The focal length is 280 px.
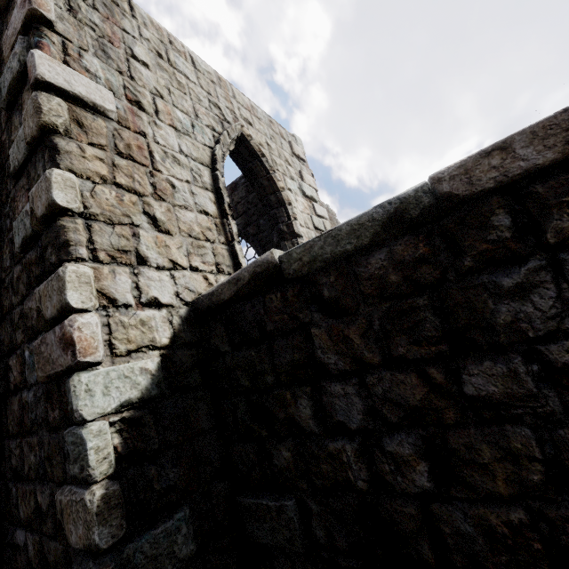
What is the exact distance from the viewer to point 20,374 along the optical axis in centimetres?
281

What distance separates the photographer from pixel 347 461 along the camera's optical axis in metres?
2.10

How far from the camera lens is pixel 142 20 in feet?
13.5

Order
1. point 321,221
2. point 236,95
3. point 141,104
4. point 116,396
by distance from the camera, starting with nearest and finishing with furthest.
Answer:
point 116,396 < point 141,104 < point 236,95 < point 321,221

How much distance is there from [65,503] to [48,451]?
57cm

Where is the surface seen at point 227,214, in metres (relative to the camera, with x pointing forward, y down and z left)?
(3.97, -0.97, 0.80)

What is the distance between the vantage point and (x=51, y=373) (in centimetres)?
222

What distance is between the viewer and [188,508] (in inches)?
91.3

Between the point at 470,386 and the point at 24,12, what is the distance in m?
4.95

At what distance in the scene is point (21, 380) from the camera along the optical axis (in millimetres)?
2791

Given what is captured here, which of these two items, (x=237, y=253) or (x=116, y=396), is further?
(x=237, y=253)

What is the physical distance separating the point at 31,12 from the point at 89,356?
3316 millimetres

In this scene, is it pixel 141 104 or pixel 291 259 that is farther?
pixel 141 104

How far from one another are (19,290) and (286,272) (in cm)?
275

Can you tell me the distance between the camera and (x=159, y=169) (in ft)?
11.1

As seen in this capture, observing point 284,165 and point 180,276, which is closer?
point 180,276

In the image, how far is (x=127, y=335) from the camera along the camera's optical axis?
2.43m

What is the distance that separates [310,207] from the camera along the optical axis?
6.89 metres

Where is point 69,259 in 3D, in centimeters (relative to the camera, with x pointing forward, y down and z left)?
(229, -20, 173)

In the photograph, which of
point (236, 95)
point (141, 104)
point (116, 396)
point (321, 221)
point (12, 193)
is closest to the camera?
point (116, 396)

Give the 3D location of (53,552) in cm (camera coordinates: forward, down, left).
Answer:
(229, 216, 186)

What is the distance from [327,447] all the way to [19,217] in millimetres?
3533

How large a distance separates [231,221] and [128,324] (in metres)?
2.11
